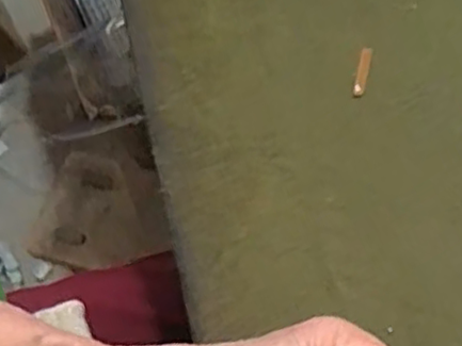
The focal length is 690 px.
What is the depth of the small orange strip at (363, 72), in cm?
27.8
